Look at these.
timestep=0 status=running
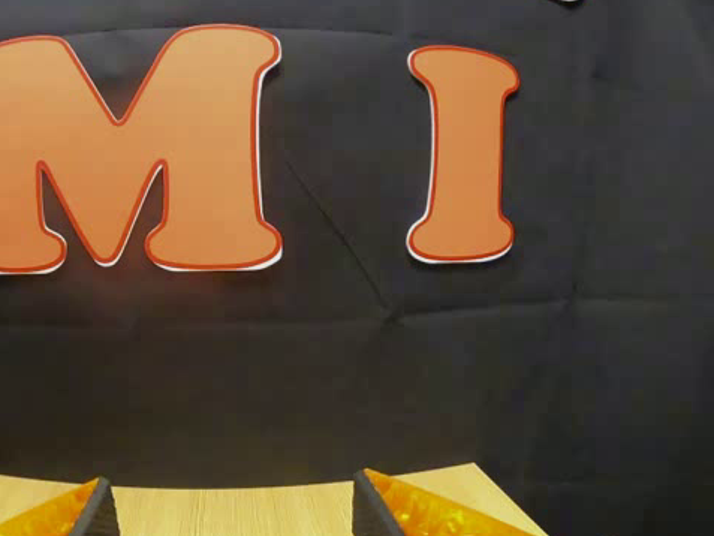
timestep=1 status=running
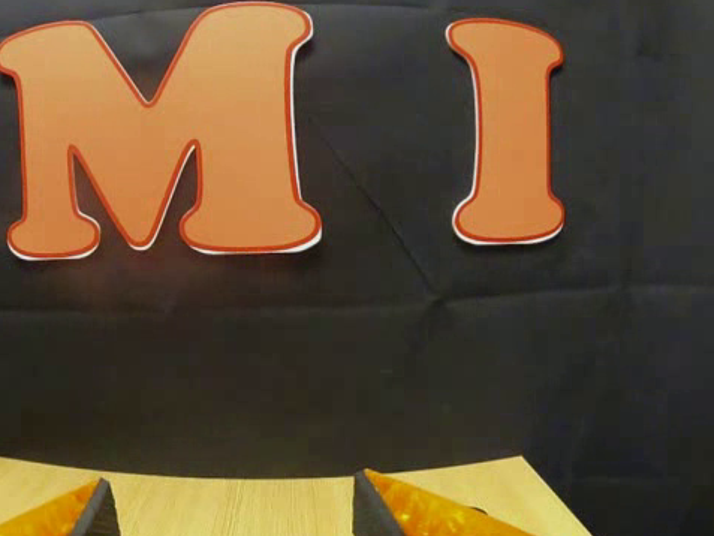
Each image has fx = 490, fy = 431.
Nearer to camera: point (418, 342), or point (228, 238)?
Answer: Should be point (228, 238).
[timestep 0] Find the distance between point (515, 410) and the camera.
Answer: It's about 70.2 cm away.
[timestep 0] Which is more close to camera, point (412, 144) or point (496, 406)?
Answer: I'd say point (412, 144).
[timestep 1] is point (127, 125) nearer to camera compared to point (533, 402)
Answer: Yes
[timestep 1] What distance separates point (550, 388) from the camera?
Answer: Roughly 64.1 cm from the viewpoint.
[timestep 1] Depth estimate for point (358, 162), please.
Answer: I'd estimate 50.6 cm.
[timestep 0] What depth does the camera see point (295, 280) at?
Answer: Approximately 54.8 cm.
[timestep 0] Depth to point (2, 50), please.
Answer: Maybe 38.1 cm.
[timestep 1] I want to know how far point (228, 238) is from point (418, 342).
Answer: It comes to 26.8 cm.
